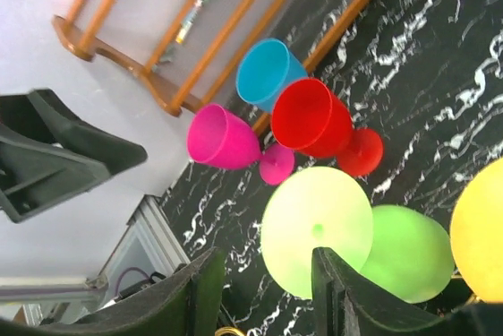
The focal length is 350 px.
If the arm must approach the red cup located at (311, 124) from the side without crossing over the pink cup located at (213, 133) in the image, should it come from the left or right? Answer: Right
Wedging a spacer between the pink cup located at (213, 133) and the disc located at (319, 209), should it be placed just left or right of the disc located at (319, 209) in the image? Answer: Left
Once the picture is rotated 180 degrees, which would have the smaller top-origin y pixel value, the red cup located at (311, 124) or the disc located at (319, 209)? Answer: The disc
